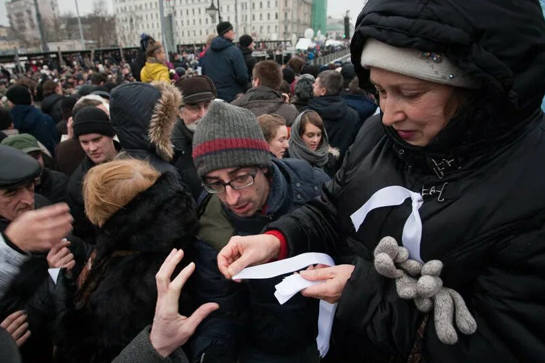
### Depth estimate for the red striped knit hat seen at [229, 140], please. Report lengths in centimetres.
118.3 cm from the camera.

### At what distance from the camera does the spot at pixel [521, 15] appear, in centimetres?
Depth: 63.8 cm.

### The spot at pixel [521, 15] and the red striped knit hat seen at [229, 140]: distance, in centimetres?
It comes to 74.9 cm.

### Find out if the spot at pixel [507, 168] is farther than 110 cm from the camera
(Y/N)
N

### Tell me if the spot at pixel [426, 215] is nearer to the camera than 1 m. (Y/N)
Y

